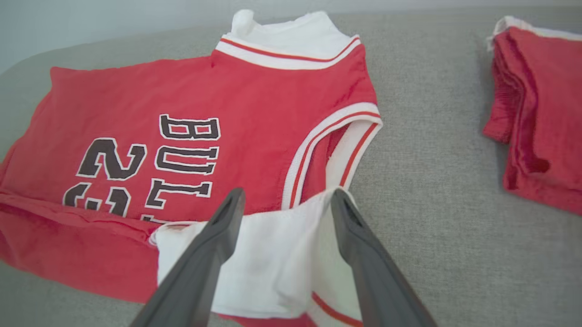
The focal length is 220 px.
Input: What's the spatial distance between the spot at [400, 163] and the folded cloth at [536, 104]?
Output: 3.5in.
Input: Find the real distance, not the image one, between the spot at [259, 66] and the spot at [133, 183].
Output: 6.6in.
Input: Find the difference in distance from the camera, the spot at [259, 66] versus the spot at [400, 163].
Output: 2.3in.
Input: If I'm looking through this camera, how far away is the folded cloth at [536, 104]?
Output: 5.3in.
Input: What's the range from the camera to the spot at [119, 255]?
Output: 7.1in.
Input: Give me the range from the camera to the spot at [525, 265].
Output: 5.4in.
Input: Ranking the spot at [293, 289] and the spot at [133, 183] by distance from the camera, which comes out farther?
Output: The spot at [133, 183].
